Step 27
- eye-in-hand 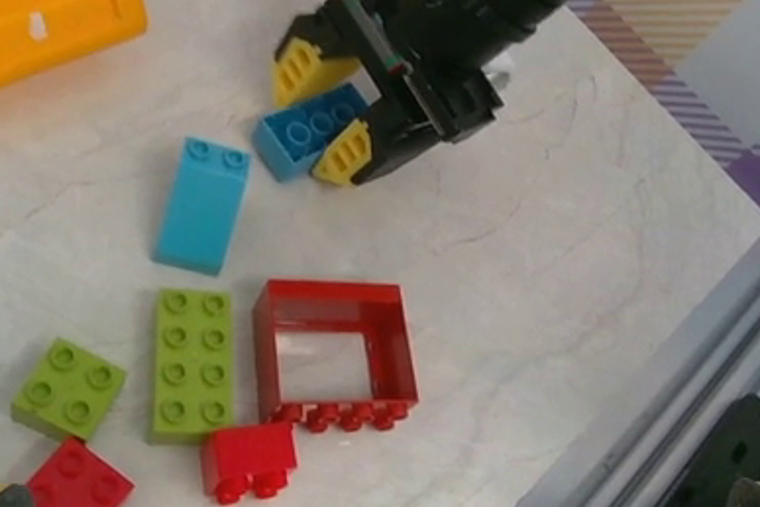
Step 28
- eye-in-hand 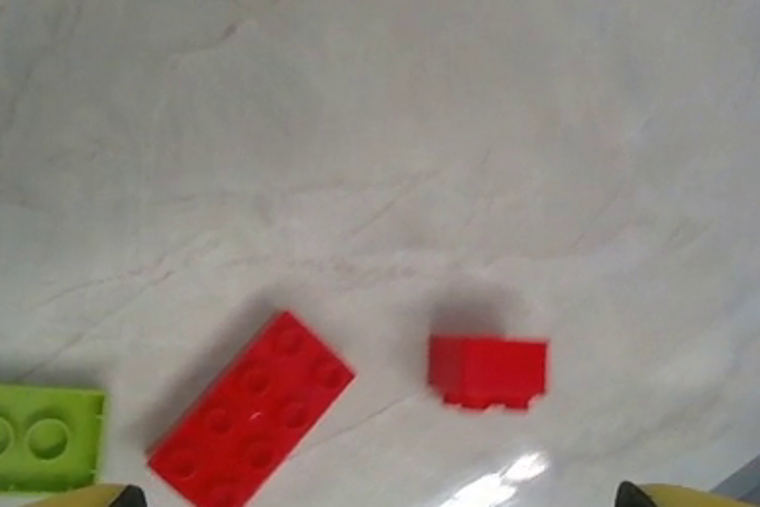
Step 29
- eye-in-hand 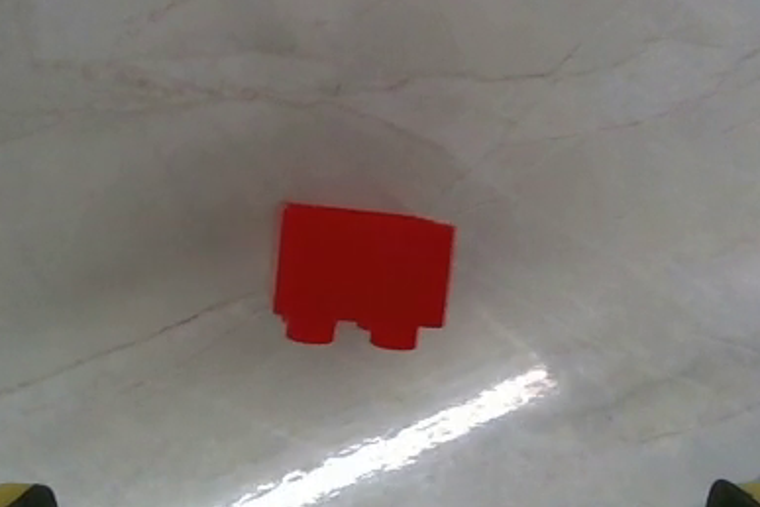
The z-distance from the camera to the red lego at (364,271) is fourteen centimetres.
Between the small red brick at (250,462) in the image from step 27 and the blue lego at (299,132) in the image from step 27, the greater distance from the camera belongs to the blue lego.
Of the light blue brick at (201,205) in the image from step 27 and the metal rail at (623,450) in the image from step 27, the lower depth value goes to the light blue brick.
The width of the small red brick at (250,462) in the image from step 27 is four centimetres.
